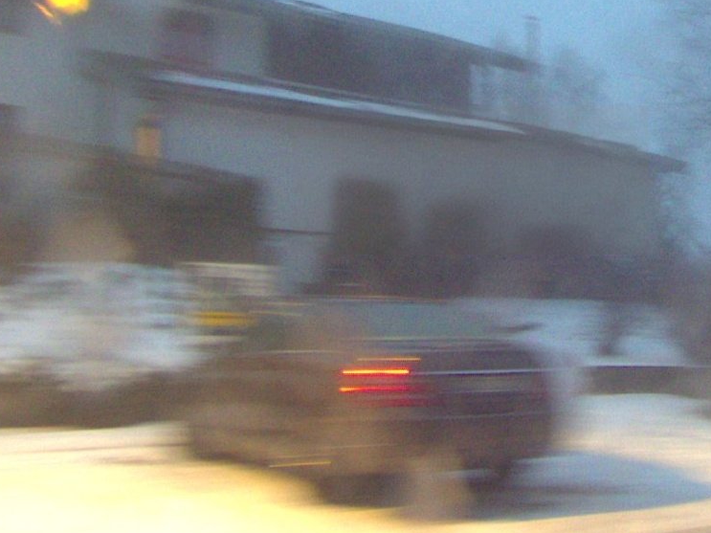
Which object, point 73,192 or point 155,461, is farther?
point 73,192

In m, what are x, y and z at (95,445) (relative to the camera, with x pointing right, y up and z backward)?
(-2.48, -1.70, -9.81)

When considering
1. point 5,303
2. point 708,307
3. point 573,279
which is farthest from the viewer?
point 573,279

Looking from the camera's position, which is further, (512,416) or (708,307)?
(708,307)

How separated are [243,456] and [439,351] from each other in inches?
137

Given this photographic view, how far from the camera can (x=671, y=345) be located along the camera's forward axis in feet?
46.4

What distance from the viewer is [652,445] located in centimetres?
893

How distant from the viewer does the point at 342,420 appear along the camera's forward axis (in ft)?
20.0

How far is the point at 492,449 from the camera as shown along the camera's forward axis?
621 centimetres

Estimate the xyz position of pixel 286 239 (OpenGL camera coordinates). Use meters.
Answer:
(-1.47, 0.59, -22.33)

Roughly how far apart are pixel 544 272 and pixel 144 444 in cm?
1766

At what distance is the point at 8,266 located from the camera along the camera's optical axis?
45.9ft

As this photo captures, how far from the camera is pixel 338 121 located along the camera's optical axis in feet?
74.9

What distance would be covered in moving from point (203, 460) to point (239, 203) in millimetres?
10146

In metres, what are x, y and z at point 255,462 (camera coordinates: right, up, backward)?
(-0.85, -1.69, -8.72)

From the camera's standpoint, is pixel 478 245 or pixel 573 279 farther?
pixel 573 279

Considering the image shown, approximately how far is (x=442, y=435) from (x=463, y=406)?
0.25 m

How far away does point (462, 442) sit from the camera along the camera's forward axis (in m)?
6.18

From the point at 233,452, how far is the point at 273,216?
42.4ft

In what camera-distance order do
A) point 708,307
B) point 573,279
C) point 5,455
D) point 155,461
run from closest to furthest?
1. point 155,461
2. point 5,455
3. point 708,307
4. point 573,279

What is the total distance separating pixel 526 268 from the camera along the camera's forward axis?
25.7 m

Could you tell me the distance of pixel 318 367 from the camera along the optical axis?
632 cm

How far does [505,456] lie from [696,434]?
14.7 ft
